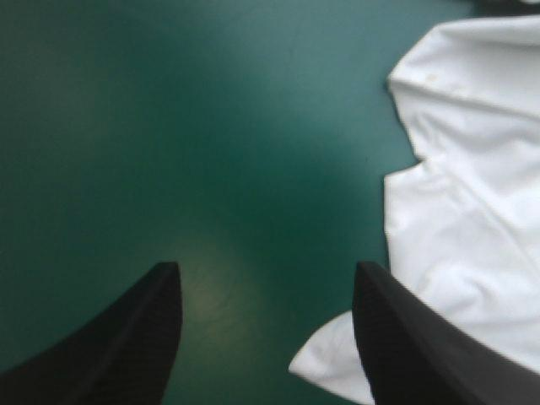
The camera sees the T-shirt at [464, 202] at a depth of 25.6 cm.
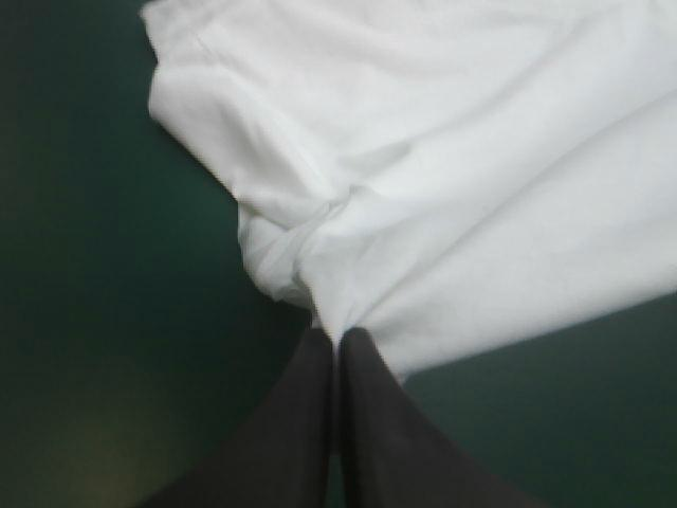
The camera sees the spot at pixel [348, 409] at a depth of 9.2 cm.
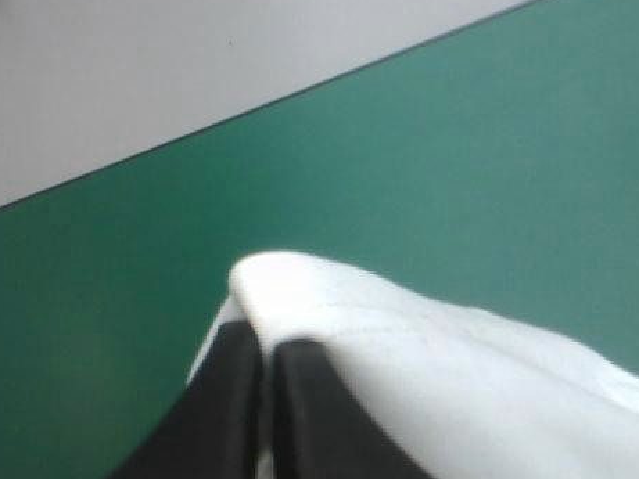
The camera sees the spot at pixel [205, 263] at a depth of 32.3 cm.
